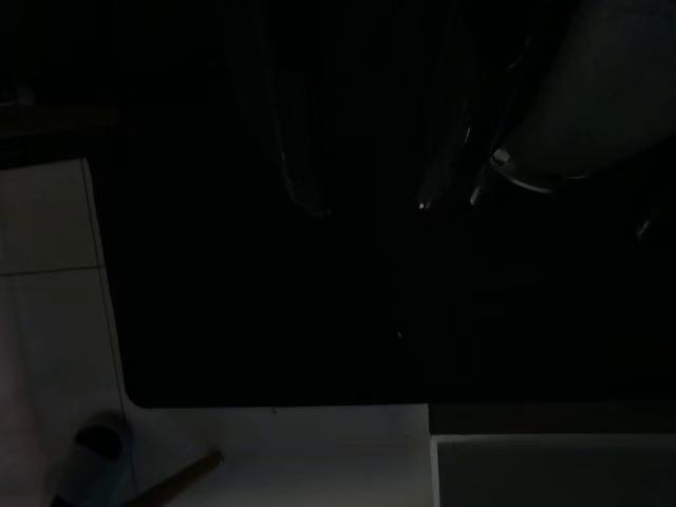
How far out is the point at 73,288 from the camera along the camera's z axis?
27.66 inches

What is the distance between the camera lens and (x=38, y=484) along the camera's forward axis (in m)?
0.764

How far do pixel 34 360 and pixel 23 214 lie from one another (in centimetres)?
25.7

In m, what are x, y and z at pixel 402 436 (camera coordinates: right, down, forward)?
(0.099, 0.277, 0.635)

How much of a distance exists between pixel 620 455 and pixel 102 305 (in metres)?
0.767

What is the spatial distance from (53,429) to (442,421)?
0.683 m

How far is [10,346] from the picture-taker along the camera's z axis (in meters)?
0.740

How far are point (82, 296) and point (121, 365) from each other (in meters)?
0.135

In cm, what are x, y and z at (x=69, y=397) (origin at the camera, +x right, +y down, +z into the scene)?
(-47.5, 25.2, 73.0)

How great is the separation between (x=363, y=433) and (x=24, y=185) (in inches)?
27.22

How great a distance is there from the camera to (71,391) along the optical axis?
72.8 centimetres

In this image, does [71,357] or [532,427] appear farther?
[71,357]

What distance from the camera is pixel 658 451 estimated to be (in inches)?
18.92

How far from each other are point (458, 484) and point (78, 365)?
644mm

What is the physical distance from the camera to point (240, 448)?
0.687 meters

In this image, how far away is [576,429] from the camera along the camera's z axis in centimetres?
52.3

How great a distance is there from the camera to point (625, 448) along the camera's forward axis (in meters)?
0.492

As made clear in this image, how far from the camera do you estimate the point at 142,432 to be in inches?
28.15

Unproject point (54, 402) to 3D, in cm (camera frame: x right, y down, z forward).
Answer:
(-50.6, 26.4, 73.7)

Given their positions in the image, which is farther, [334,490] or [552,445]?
[334,490]

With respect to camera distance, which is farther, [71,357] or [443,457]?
[71,357]
